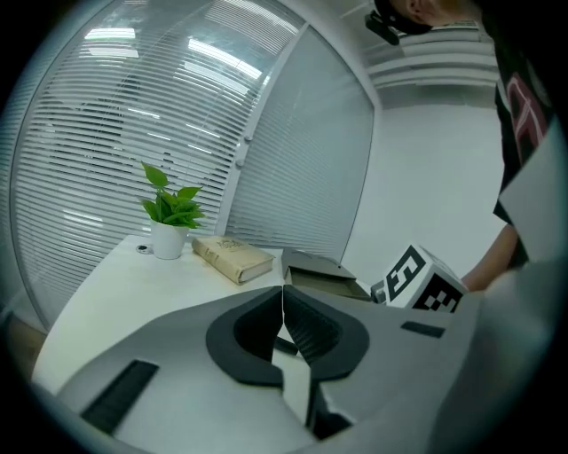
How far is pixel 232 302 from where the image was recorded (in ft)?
0.246

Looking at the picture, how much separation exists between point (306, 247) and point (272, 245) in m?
0.269

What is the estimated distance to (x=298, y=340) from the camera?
83mm

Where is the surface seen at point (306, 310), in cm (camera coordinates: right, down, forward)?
(1.5, 5.5, 7.5)

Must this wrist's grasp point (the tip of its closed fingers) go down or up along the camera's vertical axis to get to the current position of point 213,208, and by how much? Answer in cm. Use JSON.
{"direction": "up", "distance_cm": 11.1}

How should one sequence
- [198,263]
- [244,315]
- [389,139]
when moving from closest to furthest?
1. [244,315]
2. [198,263]
3. [389,139]

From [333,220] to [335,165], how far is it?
1.268 ft

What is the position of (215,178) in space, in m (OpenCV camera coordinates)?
(-0.244, -0.164, 0.435)

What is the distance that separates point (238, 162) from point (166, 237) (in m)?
0.337

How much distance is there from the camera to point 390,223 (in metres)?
0.956

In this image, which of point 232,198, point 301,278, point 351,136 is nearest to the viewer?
point 301,278

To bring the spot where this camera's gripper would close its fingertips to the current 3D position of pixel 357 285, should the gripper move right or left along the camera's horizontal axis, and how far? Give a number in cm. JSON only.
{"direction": "right", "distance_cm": 22.7}

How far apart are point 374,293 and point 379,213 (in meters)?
1.168

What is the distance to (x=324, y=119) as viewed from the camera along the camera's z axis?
0.668 metres

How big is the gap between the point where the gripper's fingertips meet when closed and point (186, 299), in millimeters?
210

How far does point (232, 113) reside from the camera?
15.62 inches

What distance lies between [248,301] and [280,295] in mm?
30

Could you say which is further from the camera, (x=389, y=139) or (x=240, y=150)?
(x=389, y=139)

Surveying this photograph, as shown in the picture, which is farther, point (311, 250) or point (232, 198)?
point (311, 250)

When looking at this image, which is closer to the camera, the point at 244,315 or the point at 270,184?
the point at 244,315

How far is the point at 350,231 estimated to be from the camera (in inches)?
45.54

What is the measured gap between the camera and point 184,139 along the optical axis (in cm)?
33.9

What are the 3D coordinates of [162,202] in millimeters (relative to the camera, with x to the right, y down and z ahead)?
(-284, -52, 250)

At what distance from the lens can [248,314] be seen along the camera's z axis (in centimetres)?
6.6

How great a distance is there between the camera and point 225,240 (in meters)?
0.429

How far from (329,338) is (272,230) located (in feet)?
1.967

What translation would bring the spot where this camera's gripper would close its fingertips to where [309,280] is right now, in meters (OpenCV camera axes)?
(0.073, 0.124, 0.288)
